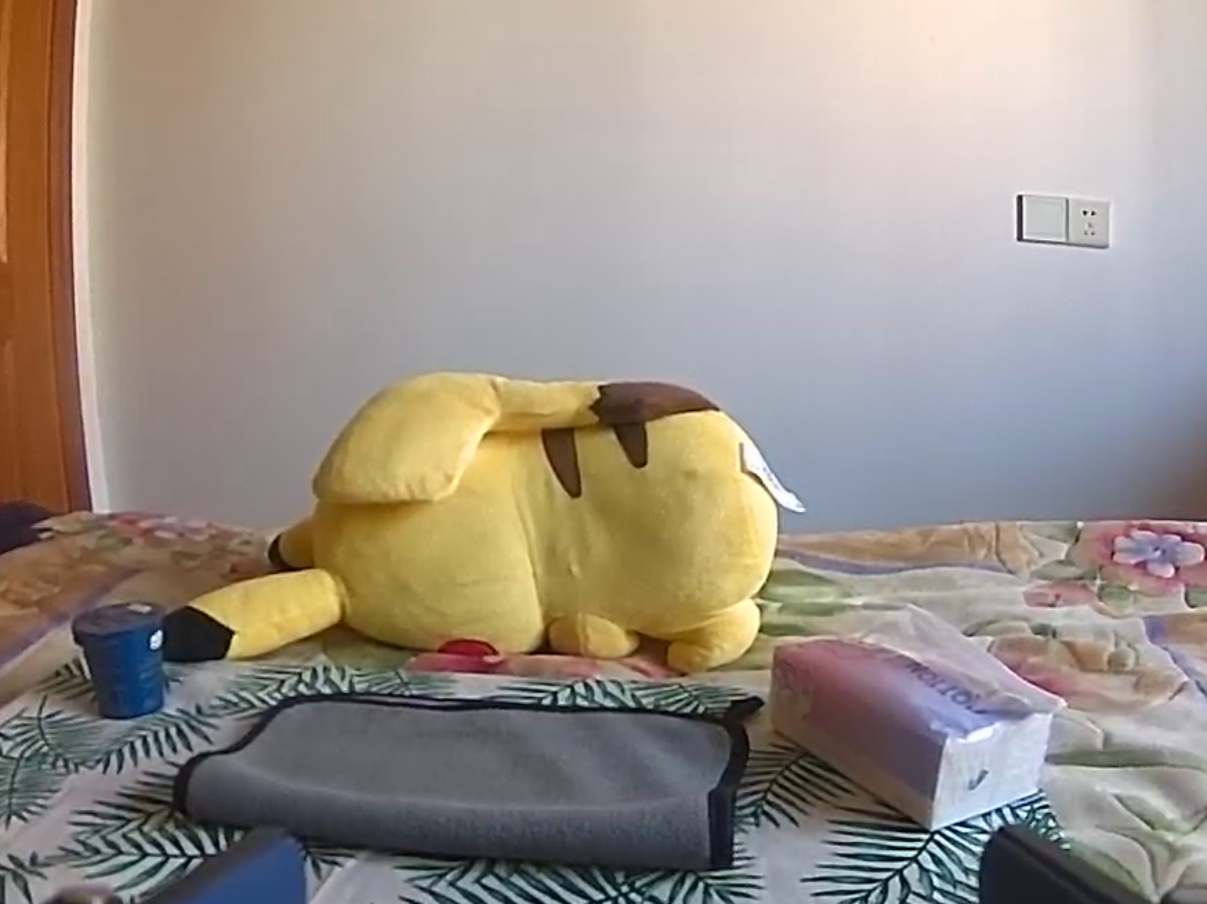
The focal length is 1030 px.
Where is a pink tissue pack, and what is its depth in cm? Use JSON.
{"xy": [899, 701], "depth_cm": 51.5}
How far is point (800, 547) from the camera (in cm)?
102.0
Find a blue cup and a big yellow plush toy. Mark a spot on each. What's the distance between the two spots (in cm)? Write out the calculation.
Blue cup: at (116, 639), depth ≈ 59.2 cm
Big yellow plush toy: at (507, 515), depth ≈ 77.5 cm
Gap across the image ≈ 24.9 cm
Depth gap = 77.5 − 59.2 = 18.3 cm
Straight-line distance = √(gap across the image² + depth gap²) = √(24.9² + 18.3²) = 30.9 cm
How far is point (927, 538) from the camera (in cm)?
101.4
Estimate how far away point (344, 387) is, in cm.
181.0
